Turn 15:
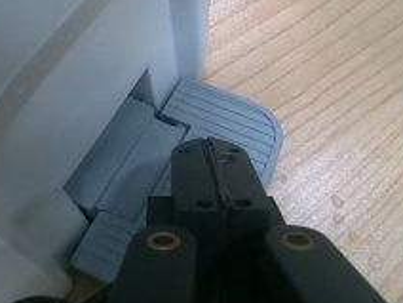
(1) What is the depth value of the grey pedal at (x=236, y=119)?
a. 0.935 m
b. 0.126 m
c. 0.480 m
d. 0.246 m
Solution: b
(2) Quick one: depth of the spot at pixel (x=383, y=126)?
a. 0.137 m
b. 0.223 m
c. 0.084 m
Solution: a
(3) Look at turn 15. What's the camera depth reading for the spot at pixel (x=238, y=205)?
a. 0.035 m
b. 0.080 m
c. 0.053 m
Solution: b
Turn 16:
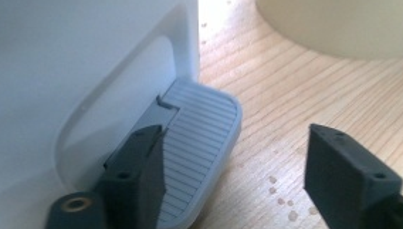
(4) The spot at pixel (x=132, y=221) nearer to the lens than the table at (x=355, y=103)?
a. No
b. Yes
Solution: b
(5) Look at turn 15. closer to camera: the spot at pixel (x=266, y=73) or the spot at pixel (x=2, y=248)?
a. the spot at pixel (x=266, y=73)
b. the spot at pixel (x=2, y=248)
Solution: b
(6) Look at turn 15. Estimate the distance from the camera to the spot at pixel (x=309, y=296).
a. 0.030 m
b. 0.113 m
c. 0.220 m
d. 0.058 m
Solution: d
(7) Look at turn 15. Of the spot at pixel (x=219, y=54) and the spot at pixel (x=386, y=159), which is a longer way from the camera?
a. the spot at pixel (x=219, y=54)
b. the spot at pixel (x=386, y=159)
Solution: a
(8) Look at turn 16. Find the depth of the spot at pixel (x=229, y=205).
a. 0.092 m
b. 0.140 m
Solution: b
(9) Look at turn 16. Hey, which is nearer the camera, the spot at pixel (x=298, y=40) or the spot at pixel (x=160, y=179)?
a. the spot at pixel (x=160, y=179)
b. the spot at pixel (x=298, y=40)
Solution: a
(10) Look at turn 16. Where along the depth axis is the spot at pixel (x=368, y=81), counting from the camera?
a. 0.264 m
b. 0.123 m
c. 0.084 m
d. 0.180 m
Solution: d
